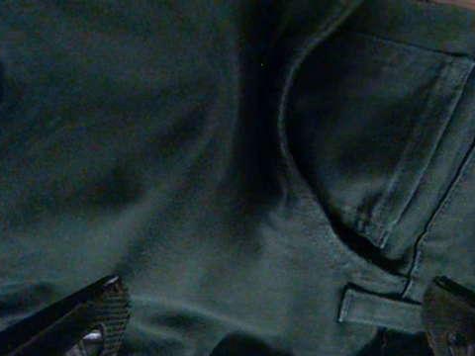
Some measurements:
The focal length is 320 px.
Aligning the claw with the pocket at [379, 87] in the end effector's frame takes 4.1 cm right and 5.1 cm up.
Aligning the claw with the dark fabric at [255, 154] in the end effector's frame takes 0.9 cm left and 2.0 cm up.
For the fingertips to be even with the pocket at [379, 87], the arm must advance 5.7 cm.
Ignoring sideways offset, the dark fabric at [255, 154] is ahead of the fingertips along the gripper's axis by 6.4 cm.
